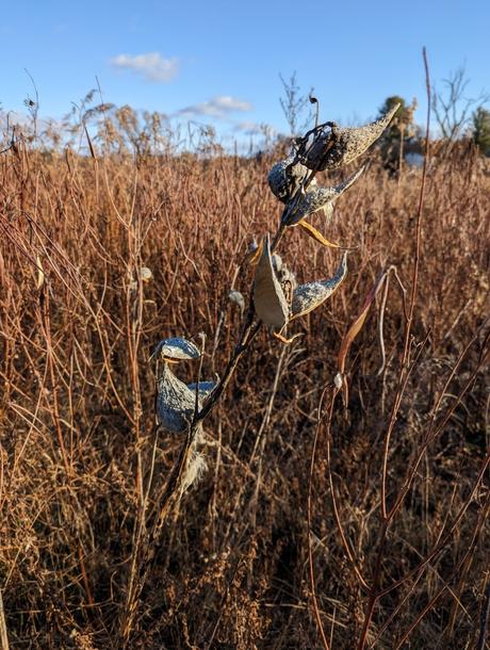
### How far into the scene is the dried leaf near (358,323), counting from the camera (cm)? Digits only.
73.2

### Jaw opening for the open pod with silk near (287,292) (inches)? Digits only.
3.0

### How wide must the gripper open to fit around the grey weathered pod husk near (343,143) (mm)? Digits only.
36

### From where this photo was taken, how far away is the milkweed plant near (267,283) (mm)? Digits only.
670

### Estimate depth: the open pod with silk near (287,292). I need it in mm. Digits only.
704

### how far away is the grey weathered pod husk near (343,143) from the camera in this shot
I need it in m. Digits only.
0.665

